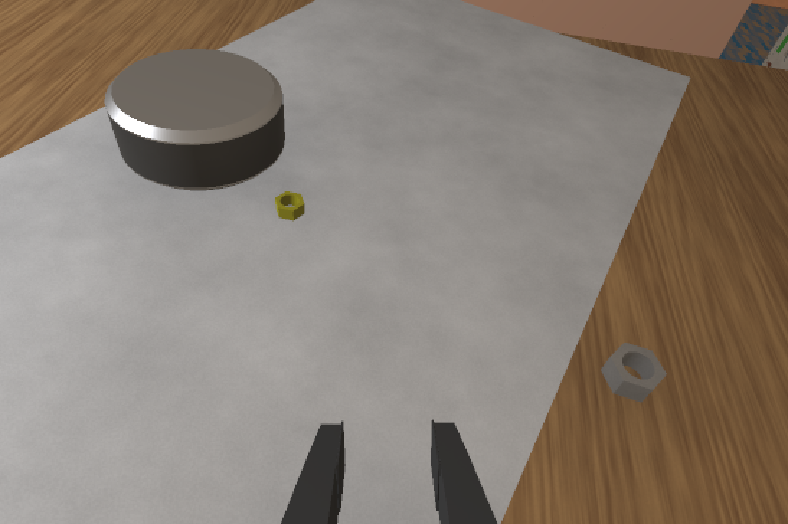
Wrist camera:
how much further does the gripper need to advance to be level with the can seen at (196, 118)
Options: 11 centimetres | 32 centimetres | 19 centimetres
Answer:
11 centimetres
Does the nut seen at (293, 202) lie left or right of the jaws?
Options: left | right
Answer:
left
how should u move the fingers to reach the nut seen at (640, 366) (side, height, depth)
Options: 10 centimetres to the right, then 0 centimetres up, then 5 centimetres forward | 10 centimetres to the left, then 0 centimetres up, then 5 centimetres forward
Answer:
10 centimetres to the right, then 0 centimetres up, then 5 centimetres forward
